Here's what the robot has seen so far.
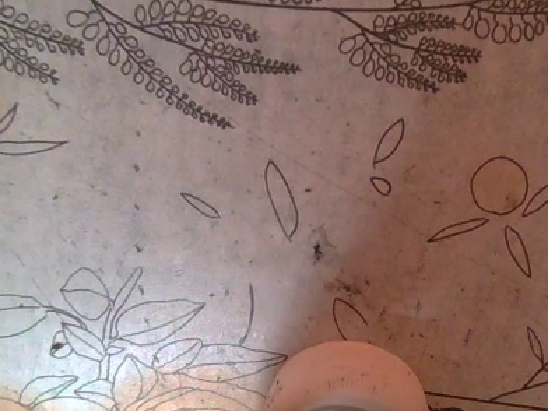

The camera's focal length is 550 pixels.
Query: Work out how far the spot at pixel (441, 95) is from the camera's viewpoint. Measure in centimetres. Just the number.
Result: 8.2
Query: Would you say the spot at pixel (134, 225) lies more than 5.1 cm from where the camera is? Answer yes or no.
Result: Yes
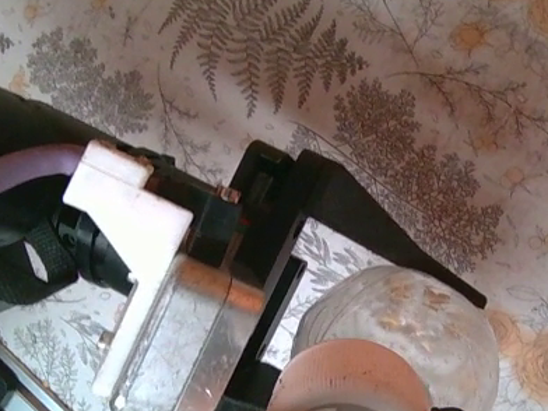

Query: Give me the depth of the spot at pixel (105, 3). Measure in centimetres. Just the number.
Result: 43.7
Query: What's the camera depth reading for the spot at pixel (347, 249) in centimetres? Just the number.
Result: 36.3
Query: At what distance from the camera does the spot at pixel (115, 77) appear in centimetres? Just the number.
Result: 43.2
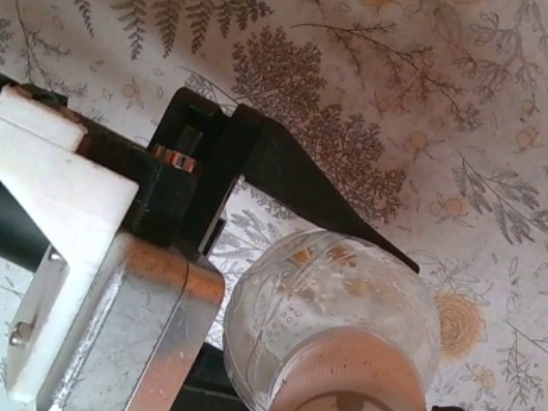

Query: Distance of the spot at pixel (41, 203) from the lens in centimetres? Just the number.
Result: 10.8
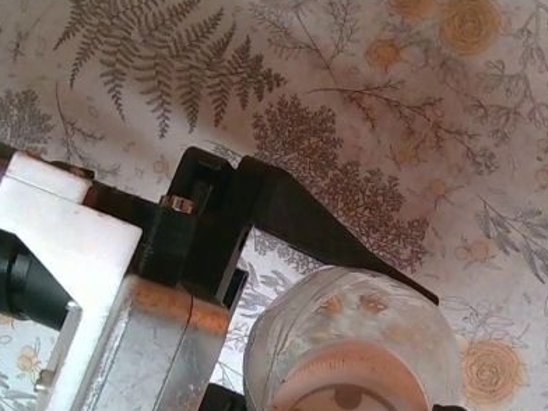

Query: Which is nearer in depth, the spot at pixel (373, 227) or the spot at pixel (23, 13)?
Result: spot at pixel (373, 227)
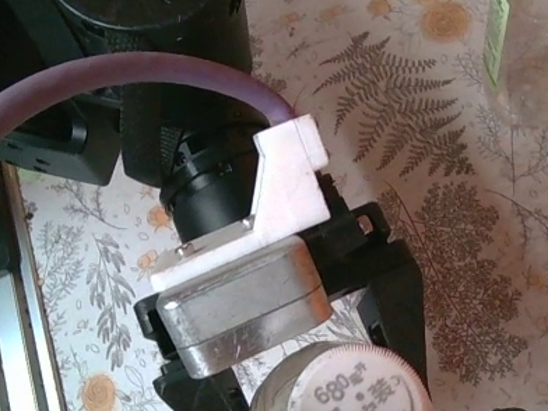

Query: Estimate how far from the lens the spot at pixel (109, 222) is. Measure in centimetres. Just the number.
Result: 46.0
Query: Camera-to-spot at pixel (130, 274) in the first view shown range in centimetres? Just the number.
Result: 9.8
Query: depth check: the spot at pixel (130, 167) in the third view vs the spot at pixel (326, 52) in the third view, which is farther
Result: spot at pixel (326, 52) in the third view
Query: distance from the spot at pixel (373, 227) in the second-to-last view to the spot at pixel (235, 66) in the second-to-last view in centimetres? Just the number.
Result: 13.8
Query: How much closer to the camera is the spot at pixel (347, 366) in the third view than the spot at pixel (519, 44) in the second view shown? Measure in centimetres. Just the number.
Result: 23.4
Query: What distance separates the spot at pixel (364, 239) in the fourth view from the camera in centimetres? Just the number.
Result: 34.5
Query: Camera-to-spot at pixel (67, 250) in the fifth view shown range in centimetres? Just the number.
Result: 46.1
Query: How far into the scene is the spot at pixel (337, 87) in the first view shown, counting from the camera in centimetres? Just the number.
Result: 8.4
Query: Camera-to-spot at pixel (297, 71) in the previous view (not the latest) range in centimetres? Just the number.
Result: 36.0
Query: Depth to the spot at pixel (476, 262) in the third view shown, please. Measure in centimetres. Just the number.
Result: 33.6
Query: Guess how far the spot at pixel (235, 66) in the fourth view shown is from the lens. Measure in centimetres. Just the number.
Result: 36.8
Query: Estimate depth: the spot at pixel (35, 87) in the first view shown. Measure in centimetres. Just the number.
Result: 9.3
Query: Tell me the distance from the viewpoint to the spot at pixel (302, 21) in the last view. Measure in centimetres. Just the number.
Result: 48.3
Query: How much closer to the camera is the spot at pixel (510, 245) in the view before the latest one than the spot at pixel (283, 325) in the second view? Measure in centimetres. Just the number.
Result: 5.1
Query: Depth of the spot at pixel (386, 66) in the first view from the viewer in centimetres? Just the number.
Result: 8.2
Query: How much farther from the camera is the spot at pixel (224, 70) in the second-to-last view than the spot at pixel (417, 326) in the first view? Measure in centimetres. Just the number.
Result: 27.8
